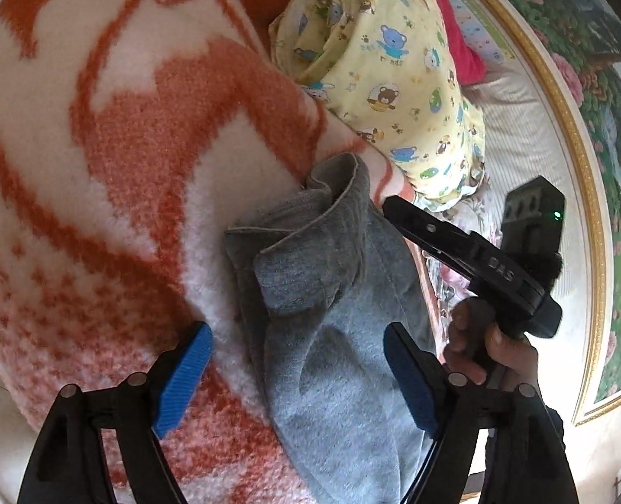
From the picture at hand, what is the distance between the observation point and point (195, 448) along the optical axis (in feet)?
0.293

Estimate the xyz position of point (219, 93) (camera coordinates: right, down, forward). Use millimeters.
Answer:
(-54, -97, 134)

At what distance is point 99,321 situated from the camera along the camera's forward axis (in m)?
0.076

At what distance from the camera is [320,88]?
0.184m

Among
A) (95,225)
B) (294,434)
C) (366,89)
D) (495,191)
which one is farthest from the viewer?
(495,191)

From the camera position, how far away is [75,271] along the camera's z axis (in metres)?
0.072

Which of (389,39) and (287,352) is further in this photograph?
(389,39)

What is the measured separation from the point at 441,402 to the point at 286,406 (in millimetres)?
74

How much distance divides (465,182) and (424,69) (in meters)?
0.266

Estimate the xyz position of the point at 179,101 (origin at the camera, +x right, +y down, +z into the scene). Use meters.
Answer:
(-0.070, -0.082, 0.115)

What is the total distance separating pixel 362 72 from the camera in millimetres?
178

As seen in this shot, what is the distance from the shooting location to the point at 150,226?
0.100 meters

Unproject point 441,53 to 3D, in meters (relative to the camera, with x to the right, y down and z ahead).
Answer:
(0.148, -0.219, 0.209)

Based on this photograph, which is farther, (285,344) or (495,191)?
(495,191)

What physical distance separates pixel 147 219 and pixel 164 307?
0.127ft

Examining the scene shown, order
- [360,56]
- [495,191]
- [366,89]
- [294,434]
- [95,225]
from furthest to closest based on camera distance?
[495,191], [366,89], [360,56], [294,434], [95,225]

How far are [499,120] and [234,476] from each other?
2.479 ft

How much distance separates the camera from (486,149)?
0.509 meters

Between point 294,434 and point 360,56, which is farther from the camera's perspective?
point 360,56

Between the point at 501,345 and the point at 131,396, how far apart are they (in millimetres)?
237

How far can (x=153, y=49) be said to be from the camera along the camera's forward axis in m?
0.102

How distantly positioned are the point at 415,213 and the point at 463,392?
0.452ft

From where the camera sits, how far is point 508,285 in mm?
142
